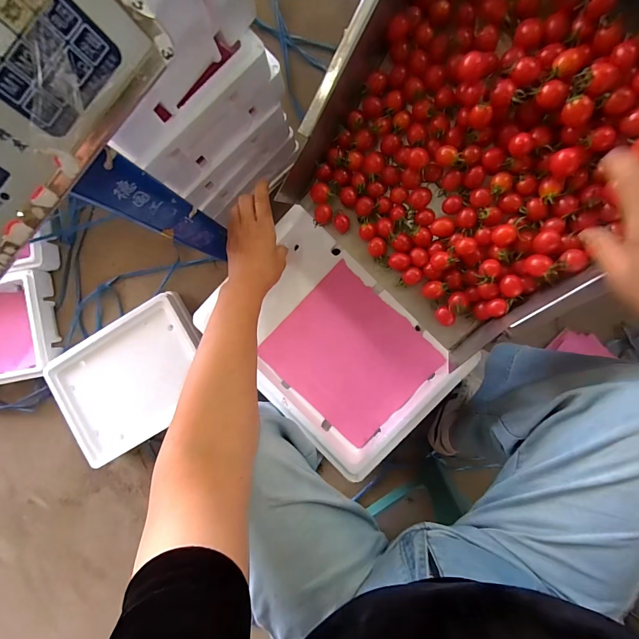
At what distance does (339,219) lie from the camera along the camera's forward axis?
445 mm

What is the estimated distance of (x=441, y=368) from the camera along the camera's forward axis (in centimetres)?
50.2

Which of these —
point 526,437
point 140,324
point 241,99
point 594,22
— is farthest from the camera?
point 140,324

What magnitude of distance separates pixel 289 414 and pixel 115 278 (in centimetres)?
64.7

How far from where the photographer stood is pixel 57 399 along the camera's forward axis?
77.1 centimetres

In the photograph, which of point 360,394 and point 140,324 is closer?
point 360,394

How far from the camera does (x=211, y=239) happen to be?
564 mm

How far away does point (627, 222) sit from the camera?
0.26m

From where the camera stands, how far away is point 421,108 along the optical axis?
0.39 m

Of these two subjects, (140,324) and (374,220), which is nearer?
(374,220)

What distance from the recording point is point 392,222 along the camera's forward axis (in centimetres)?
43.2

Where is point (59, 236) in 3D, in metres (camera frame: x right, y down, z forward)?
(-0.657, -0.209, 0.856)

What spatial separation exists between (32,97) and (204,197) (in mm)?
439

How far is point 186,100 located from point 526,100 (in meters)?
0.42

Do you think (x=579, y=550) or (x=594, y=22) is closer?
(x=594, y=22)

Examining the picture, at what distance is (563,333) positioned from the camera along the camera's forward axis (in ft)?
2.49

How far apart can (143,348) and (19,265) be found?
34.1 centimetres

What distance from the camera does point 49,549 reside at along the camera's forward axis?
85.4cm

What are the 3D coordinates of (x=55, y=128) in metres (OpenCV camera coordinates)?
(-0.169, -0.123, 0.217)

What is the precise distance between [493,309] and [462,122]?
21.5 cm

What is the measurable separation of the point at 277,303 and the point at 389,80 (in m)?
0.33

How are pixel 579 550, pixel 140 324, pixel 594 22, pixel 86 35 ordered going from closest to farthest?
pixel 86 35
pixel 594 22
pixel 579 550
pixel 140 324

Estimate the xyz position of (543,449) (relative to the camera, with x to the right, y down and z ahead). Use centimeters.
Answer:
(28.2, 16.4, 42.7)
